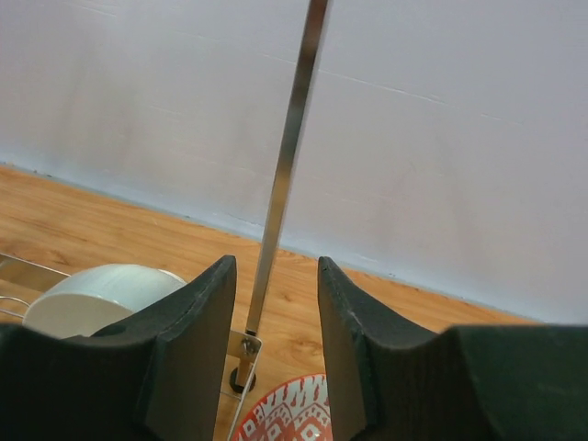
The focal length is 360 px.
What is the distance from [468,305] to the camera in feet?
1.60

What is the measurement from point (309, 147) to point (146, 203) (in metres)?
0.27

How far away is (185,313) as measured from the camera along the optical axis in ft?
0.28

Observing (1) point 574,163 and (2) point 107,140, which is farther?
(2) point 107,140

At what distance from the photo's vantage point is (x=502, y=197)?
1.447 feet

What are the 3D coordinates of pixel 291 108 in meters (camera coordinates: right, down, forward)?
(0.000, -0.056, 0.185)

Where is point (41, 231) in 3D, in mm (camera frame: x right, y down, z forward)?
(-301, 17, 426)

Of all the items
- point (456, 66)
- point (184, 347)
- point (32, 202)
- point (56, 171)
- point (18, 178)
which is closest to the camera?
point (184, 347)

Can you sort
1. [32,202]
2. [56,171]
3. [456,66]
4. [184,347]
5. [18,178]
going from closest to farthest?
[184,347]
[456,66]
[32,202]
[18,178]
[56,171]

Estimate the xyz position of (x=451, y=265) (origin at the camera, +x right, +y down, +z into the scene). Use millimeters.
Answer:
(227, 68, 503)

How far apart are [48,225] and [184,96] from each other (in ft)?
0.76

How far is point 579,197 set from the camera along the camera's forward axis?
0.42 m

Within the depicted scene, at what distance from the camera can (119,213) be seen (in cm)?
48.9

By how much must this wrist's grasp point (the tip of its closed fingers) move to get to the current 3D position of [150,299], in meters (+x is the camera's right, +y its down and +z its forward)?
(-0.071, 0.025, 0.046)

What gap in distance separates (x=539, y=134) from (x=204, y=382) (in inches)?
17.66

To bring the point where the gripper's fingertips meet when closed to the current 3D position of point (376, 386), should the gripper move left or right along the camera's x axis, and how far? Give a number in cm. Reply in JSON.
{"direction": "right", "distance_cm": 2.0}

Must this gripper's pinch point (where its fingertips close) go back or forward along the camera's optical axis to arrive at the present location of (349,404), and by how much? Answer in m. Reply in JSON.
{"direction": "back", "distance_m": 0.074}

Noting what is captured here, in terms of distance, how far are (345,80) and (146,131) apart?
0.28 metres

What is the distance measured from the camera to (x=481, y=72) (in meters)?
0.38

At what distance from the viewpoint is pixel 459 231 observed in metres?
0.47

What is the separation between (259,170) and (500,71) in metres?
0.30

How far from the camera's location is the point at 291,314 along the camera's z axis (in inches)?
15.96

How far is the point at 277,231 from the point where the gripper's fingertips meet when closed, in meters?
0.07

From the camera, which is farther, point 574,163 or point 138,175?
point 138,175

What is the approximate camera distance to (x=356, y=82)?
1.327ft

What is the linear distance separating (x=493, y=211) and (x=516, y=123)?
113 millimetres

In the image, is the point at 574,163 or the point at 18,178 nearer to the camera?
the point at 574,163
